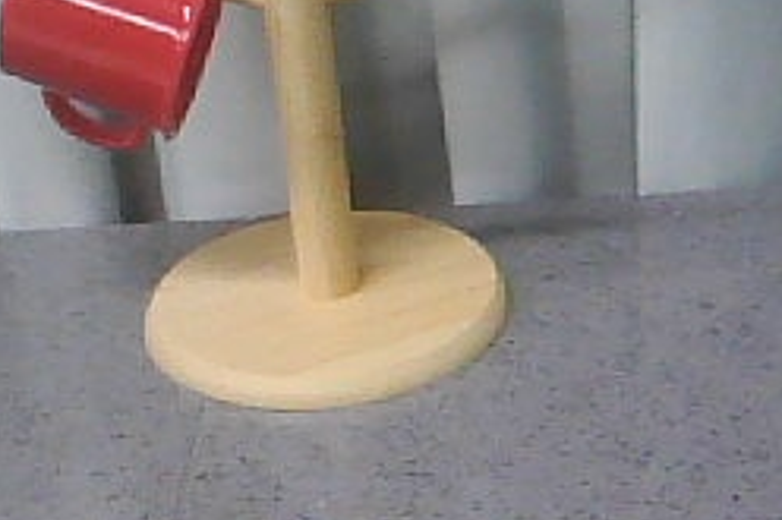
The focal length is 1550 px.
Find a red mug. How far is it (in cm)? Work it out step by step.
Pixel: (108, 7)
Edges: (0, 1), (202, 63)
Apparent size = sqrt((202 - 0)^2 + (63 - 1)^2) = 211 px
Physical size: about 7.2 cm
Distance = focal length * physical size / apparent size = 1550 * 7.2 / 211 = 52.9 cm
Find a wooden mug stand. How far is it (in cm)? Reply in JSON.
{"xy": [326, 307], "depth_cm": 63.2}
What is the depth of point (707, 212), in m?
0.72
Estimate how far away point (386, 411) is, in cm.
58.6
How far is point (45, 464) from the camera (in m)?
0.56
